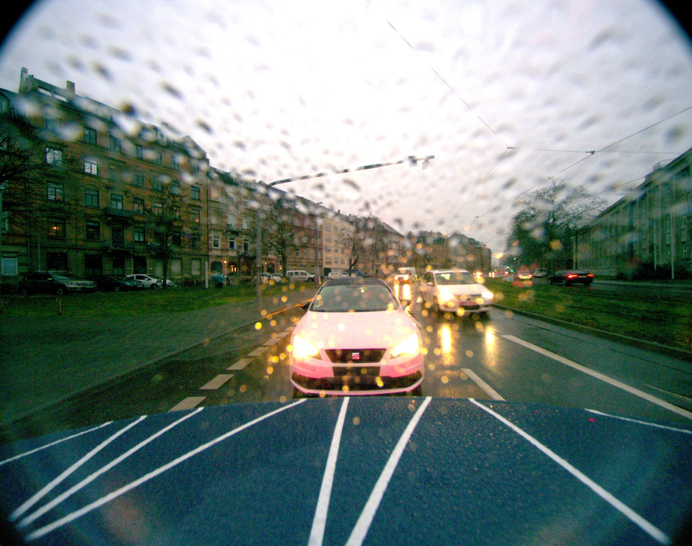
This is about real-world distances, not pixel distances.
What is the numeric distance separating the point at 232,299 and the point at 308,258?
129 ft

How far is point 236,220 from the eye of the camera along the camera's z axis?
39946 millimetres

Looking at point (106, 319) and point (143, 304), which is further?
point (143, 304)

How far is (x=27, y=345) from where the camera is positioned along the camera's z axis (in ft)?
18.6

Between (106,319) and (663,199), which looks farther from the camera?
(663,199)

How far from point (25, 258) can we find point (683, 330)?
41439mm

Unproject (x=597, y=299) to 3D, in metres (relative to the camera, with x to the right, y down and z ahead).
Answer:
(12.14, 1.15, 11.80)

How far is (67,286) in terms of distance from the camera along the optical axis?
52.0 feet

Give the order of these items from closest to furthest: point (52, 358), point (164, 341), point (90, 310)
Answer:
1. point (52, 358)
2. point (164, 341)
3. point (90, 310)

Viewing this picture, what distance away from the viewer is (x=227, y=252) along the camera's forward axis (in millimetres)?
38742

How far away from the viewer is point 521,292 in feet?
54.5

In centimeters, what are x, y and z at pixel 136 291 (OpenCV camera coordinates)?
(-1713, 127, 1973)

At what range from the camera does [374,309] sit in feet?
15.5

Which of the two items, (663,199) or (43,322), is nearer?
(43,322)

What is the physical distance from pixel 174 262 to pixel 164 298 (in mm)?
21616

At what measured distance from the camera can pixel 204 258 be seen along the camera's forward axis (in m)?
35.8

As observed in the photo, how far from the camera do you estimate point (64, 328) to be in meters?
7.23

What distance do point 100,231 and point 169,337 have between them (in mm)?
36001

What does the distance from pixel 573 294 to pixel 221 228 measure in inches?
1629

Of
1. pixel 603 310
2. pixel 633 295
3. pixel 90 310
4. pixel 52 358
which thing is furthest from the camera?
pixel 633 295

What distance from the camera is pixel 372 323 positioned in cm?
365

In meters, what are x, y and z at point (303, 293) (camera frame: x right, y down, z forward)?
(-3.37, 1.40, 18.72)

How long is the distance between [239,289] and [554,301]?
22.4 metres
